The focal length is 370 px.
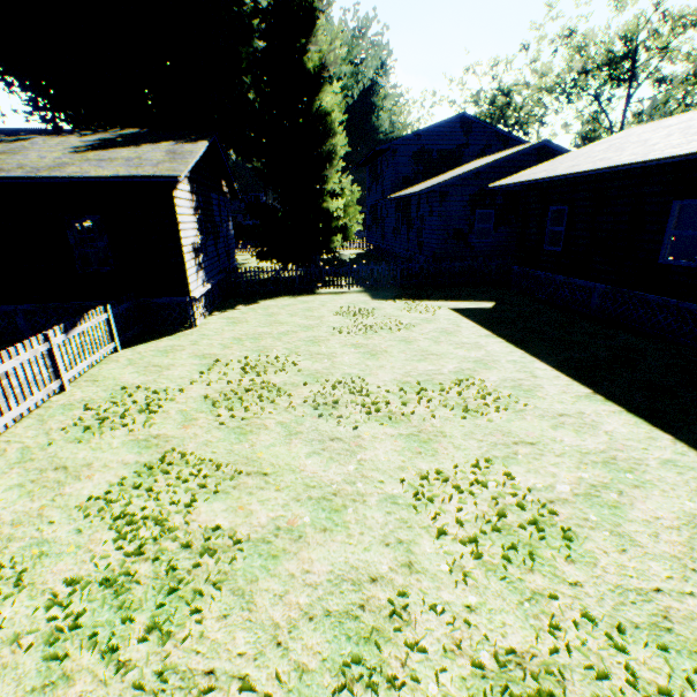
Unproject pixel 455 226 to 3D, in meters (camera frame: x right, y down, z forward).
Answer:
(5.64, -6.39, 19.30)

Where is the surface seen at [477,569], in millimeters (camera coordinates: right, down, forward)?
(1289, 2209, 3641)

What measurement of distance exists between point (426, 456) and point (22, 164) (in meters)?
12.8

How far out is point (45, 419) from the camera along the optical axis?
6.79 metres

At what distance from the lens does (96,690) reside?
281cm

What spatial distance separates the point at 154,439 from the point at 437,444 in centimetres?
455

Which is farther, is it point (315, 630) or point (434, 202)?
point (434, 202)

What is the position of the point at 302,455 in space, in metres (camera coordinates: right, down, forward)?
(-0.68, 1.61, 5.52)

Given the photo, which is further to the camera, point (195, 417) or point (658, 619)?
point (195, 417)

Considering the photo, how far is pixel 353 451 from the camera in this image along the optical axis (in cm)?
558

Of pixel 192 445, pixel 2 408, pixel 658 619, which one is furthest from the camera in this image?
pixel 2 408

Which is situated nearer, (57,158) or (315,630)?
(315,630)

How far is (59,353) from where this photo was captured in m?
7.75

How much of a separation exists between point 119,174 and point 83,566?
9328 mm

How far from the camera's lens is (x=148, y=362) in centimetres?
943

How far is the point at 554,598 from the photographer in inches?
131

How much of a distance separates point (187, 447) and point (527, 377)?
267 inches

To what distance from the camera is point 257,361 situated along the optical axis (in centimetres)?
926

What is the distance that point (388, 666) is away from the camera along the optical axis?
2.88 meters

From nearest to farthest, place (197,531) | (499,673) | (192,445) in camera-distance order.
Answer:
1. (499,673)
2. (197,531)
3. (192,445)

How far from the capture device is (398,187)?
1092 inches

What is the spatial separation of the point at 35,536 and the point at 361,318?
1009cm

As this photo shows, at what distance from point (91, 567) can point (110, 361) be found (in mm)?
7003
